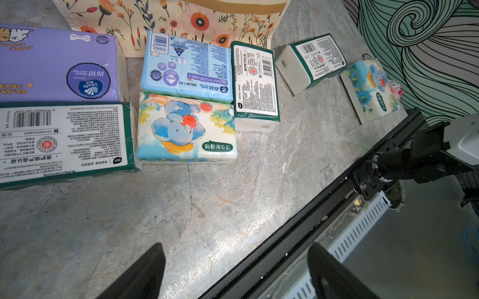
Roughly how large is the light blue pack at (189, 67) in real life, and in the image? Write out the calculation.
True size ≈ 13.3 cm
Edges: (143, 61), (231, 73)
Apparent size = √((231 - 143)² + (73 - 61)²) = 89 px
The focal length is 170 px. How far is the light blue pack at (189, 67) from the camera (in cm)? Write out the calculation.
Depth = focal length · true size / apparent size = 170 · 13.3 / 89 = 25.4 cm
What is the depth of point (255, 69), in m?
0.300
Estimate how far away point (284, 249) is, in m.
0.310
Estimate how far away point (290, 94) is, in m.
0.392
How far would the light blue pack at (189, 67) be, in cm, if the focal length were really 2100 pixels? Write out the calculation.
Depth = focal length · true size / apparent size = 2100 · 13.3 / 89 = 313.8 cm
